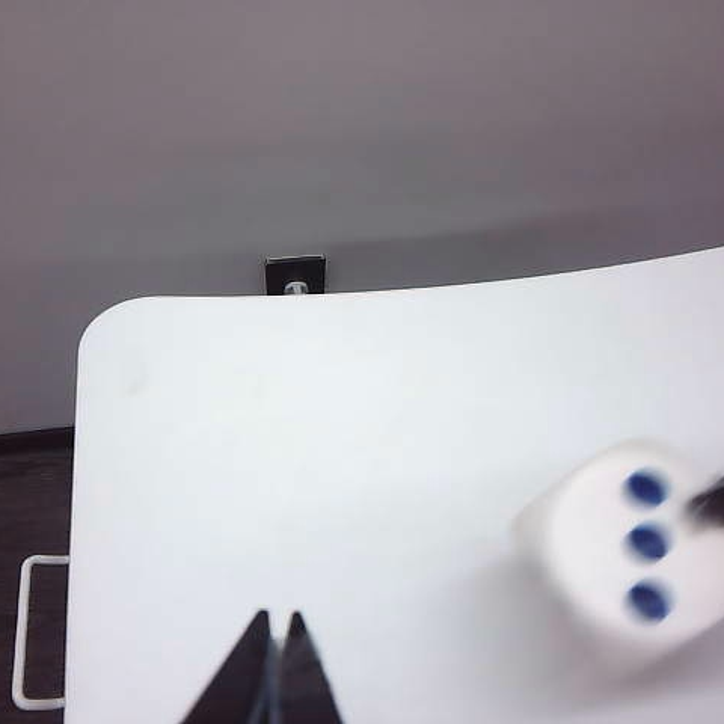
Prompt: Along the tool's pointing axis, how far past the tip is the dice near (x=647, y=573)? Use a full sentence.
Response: Moving straight along its axis, the tool tip reaches the level of the dice near (x=647, y=573) after 13.7 cm.

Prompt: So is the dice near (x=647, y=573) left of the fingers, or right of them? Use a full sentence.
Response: From the hand's current position, the dice near (x=647, y=573) is to the right.

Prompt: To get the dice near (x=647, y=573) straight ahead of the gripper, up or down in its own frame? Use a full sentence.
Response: To aim directly at the dice near (x=647, y=573), the end effector must shift, in its own frame, down.

